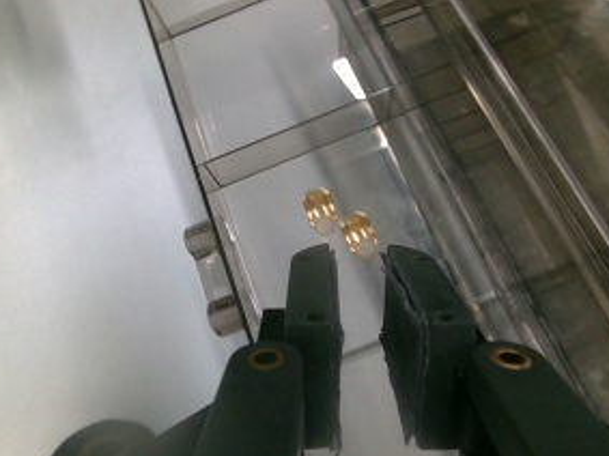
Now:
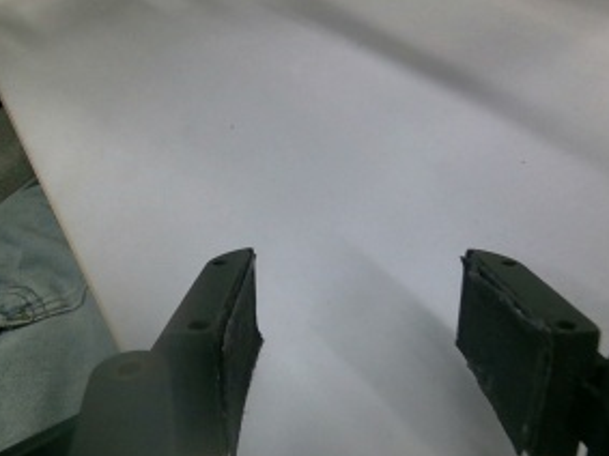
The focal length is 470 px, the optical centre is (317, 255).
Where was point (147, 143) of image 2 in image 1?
[70, 413]
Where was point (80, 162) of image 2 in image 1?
[6, 397]
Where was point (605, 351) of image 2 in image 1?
on the gripper
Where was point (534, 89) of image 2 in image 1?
out of view
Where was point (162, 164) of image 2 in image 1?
hidden
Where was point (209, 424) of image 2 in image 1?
on the gripper
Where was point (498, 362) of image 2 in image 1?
on the gripper
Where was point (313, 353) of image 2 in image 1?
out of view
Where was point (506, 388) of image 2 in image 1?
on the gripper
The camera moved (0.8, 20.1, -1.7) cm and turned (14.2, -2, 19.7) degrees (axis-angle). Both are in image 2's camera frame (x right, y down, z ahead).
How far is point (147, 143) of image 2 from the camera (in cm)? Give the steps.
Same point in image 1: (70, 413)
Lens distortion: small
With the camera's turn undone = (70, 413) rotated by (-14.2, 2, -19.7) degrees = (153, 638)
Parallax in y = 638 - 143 = 495 px
Pixels from centre = 638 - 255 = 383 px
Depth = (focal length * move down - pixels from centre * move ahead) / parallax = (470 * 20.1 - 383 * (-1.7)) / 495 = (9447 - (-651.1)) / 495 = 10098.1 / 495 = 20.4 cm
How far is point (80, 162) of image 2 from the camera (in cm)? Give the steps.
Same point in image 1: (6, 397)
Lens distortion: small
With the camera's turn undone = (6, 397) rotated by (-14.2, 2, -19.7) degrees = (81, 643)
Parallax in y = 643 - 162 = 481 px
Pixels from centre = 643 - 255 = 388 px
Depth = (focal length * move down - pixels from centre * move ahead) / parallax = (470 * 20.1 - 388 * (-1.7)) / 481 = (9447 - (-659.6)) / 481 = 10106.6 / 481 = 21.0 cm
